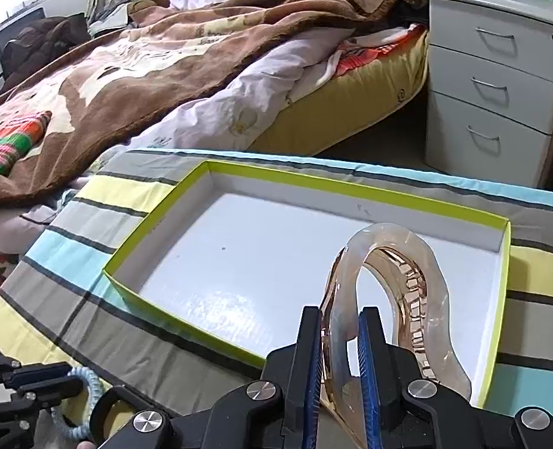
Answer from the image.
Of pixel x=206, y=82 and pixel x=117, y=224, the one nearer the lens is pixel x=117, y=224.
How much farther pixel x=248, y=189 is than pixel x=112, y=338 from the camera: 8.1 centimetres.
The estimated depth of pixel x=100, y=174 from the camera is 44.8 centimetres.
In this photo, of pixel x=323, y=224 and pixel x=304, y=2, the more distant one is pixel x=304, y=2.
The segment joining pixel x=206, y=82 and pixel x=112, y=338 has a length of 64.3 centimetres.
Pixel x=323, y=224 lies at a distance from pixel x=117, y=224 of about 21.3 centimetres.
